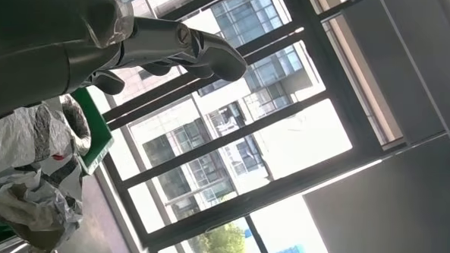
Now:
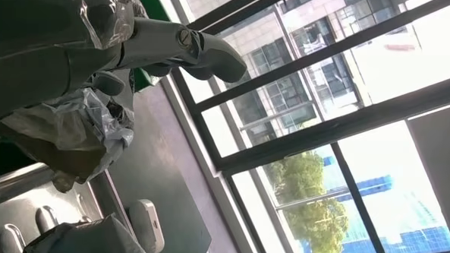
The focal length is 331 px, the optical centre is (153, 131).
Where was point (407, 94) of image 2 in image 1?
[302, 171]
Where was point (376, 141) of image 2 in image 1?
[283, 212]
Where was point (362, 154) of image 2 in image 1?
[273, 225]
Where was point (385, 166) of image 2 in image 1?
[293, 236]
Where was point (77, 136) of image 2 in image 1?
[47, 221]
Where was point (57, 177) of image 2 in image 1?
[31, 250]
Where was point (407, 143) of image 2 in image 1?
[308, 213]
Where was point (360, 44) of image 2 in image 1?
[263, 129]
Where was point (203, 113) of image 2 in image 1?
[130, 190]
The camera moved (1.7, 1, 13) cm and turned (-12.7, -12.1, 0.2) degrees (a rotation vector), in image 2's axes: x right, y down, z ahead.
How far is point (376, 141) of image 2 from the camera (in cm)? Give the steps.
Same point in image 1: (283, 212)
Lens distortion: small
Without the rotation = (283, 212) rotated by (12.7, 12.1, -0.2) degrees = (367, 141)
Shift in x = 367 - 376 = -9 px, too small to triangulate
Depth by eye ≈ 219.4 cm
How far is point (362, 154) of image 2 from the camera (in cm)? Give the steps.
Same point in image 1: (273, 225)
Lens distortion: small
Without the rotation = (273, 225) rotated by (12.7, 12.1, -0.2) degrees = (354, 154)
Shift in x = 354 - 362 = -8 px, too small to triangulate
Depth by eye ≈ 225.9 cm
